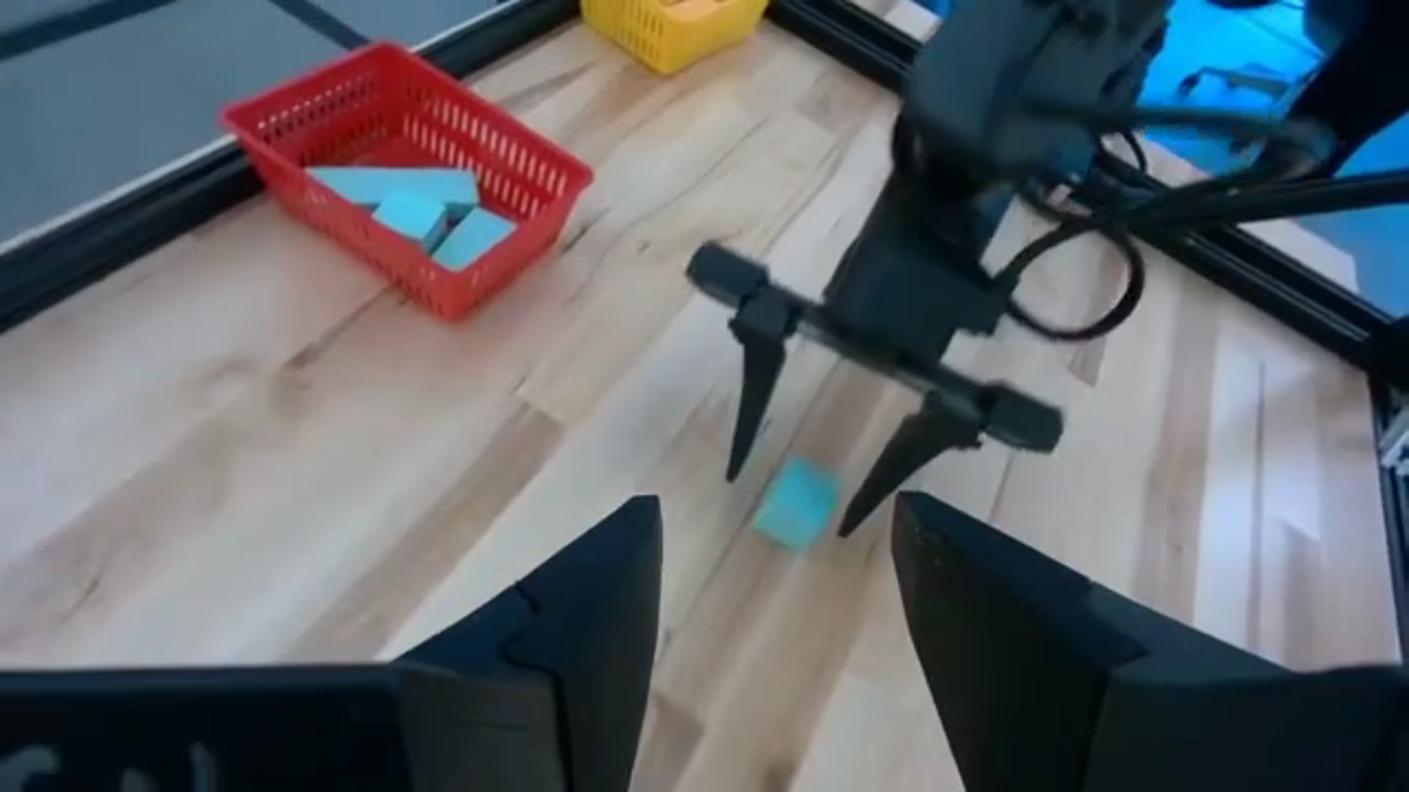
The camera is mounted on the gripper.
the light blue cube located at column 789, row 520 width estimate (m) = 0.033
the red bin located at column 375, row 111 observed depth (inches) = 16.5
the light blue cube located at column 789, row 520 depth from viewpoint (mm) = 351
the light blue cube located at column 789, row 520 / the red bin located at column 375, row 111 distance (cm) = 33.8
